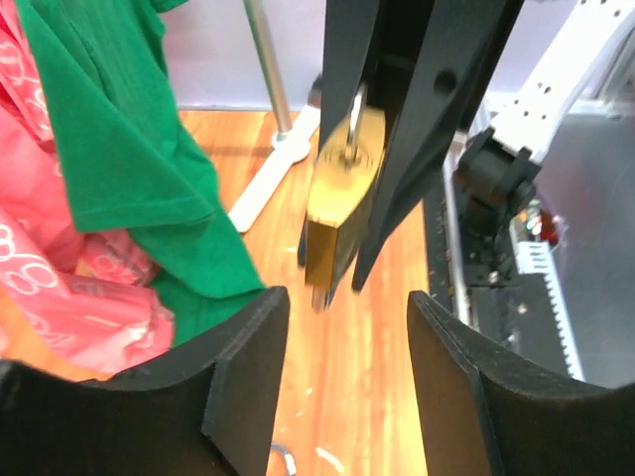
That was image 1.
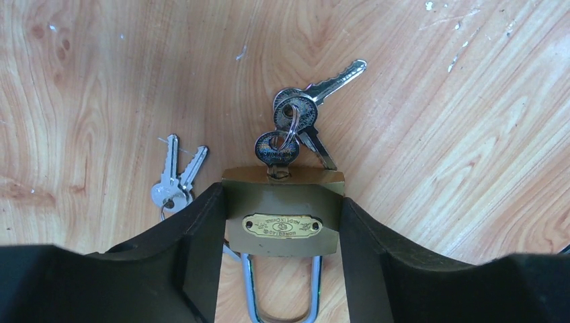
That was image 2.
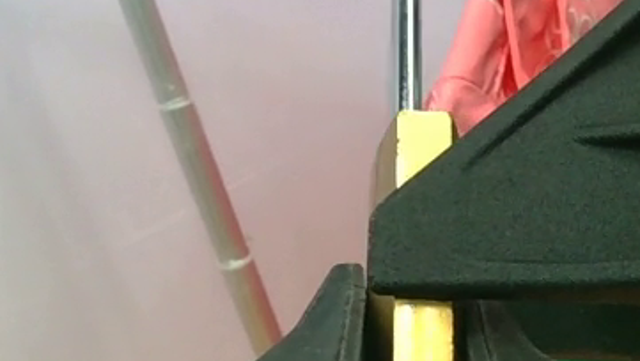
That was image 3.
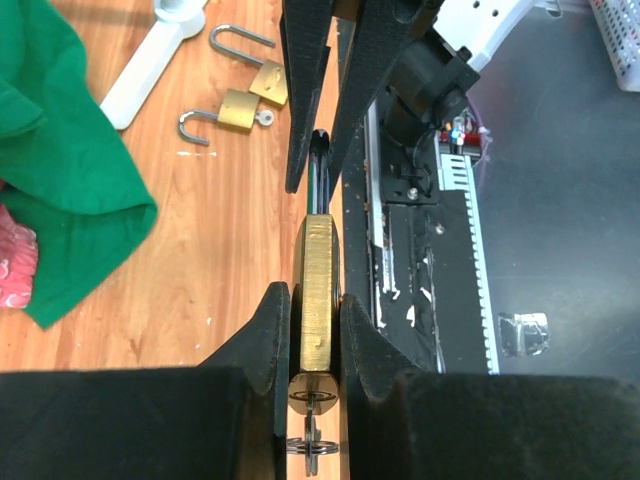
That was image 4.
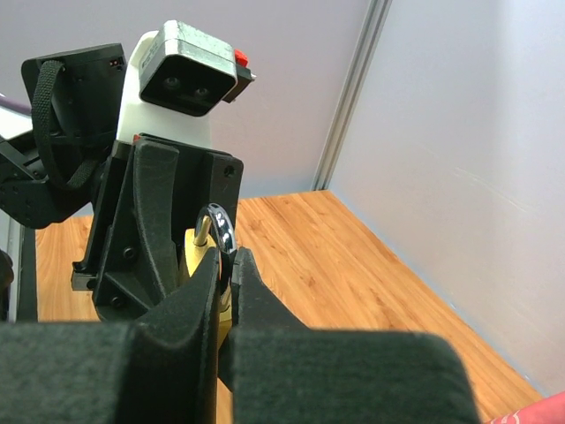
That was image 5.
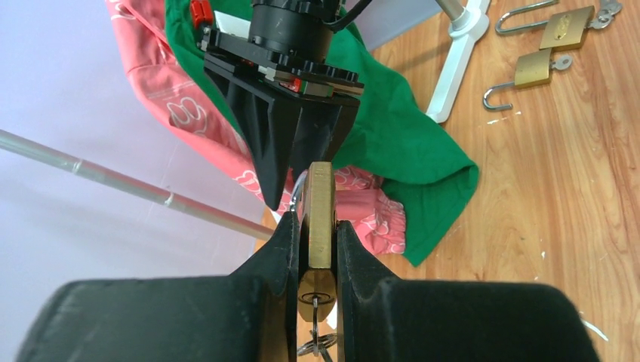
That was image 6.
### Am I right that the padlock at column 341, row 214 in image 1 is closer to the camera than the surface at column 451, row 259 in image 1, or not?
Yep.

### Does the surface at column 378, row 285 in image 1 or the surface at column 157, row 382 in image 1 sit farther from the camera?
The surface at column 378, row 285 in image 1.

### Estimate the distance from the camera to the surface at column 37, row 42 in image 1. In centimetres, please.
Roughly 25.1 centimeters.

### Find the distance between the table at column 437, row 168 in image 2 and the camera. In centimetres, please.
Roughly 14.0 centimeters.

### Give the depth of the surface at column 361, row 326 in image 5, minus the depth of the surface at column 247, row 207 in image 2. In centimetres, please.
49.2 centimeters.

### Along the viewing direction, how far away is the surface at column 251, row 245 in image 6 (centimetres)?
Roughly 74.5 centimeters.

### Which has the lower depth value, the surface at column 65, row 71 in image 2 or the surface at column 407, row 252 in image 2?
The surface at column 407, row 252 in image 2.

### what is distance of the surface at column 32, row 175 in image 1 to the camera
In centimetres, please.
Roughly 33.7 centimeters.

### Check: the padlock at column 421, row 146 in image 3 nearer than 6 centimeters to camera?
Nope.

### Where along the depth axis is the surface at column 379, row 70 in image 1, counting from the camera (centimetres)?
Roughly 17.2 centimeters.

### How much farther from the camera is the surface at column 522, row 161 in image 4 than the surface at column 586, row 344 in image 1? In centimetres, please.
7.5 centimeters.

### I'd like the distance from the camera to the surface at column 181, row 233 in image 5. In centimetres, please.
Roughly 20.3 centimeters.

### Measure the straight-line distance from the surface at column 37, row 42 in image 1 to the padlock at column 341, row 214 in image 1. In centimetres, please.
Roughly 23.9 centimeters.

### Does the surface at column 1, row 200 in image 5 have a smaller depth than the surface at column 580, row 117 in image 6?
Yep.

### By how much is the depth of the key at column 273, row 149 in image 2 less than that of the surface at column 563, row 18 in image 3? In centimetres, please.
29.8 centimeters.

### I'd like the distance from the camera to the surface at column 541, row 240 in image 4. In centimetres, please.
Roughly 50.8 centimeters.

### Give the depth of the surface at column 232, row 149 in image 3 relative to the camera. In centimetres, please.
Roughly 72.6 centimeters.

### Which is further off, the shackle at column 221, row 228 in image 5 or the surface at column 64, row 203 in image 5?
The surface at column 64, row 203 in image 5.

